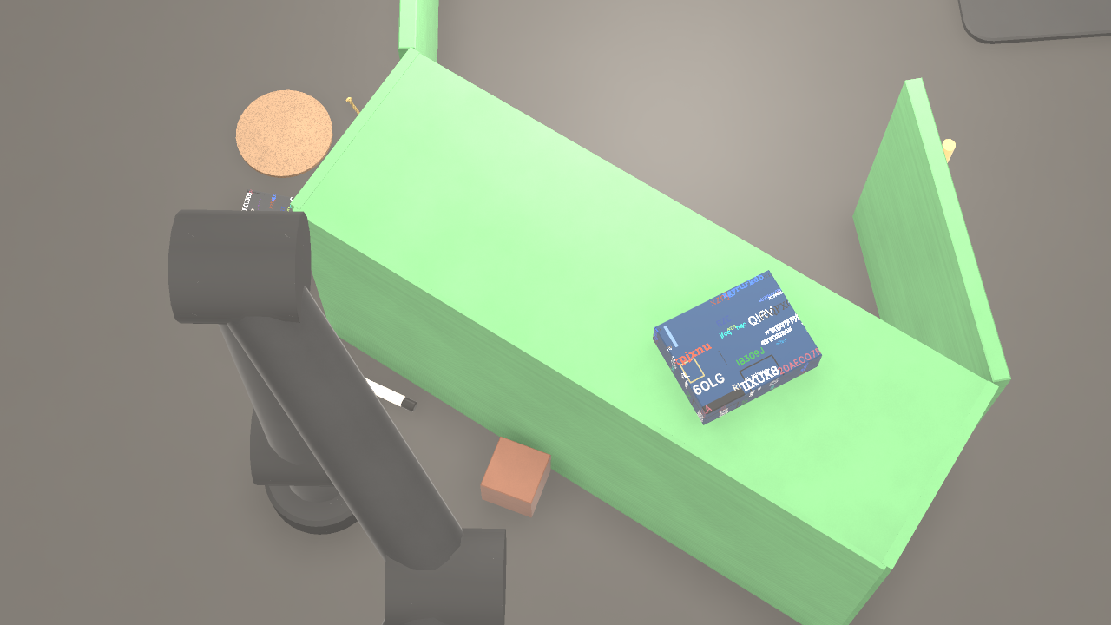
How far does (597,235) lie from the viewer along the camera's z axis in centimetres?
135.9

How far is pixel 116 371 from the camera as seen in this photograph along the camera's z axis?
5.240 feet

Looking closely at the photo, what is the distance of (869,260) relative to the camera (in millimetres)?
1619

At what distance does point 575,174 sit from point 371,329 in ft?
0.846

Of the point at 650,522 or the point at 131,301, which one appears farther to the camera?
the point at 131,301

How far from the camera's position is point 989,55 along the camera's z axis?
5.639 ft

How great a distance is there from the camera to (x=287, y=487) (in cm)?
152.3

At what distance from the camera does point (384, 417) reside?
3.852 ft

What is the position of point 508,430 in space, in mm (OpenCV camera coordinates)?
(-41, 102, 1541)

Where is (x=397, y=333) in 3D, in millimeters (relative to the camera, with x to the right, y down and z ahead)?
(-132, 18, 1486)

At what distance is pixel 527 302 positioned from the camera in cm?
133.9

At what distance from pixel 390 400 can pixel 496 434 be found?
9.9 cm

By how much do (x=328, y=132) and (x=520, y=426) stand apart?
1.208ft

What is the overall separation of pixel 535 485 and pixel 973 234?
0.480 metres

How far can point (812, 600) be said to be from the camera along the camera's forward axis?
4.709ft

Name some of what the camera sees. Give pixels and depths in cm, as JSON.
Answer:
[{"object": "box", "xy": [736, 346], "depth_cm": 129.9}]

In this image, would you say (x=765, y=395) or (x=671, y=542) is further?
(x=671, y=542)

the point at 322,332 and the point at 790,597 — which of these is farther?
the point at 790,597
